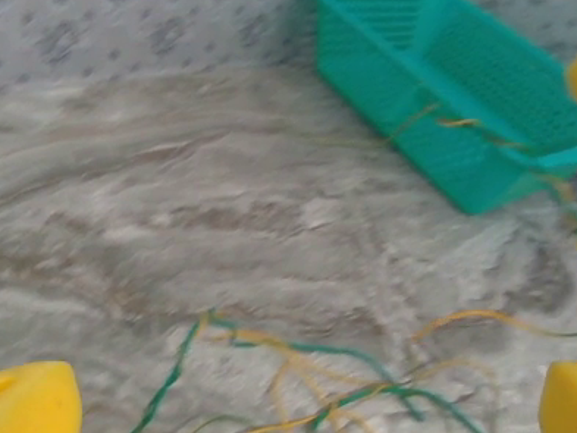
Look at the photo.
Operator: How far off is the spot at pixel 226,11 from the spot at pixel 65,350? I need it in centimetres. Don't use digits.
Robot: Forty-two centimetres
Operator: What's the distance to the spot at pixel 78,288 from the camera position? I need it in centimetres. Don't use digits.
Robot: Forty centimetres
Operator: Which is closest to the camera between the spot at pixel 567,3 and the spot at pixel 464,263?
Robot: The spot at pixel 464,263
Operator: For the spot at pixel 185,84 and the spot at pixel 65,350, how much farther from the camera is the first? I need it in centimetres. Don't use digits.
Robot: Twenty-five centimetres
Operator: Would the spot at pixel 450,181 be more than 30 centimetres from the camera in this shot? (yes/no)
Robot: Yes
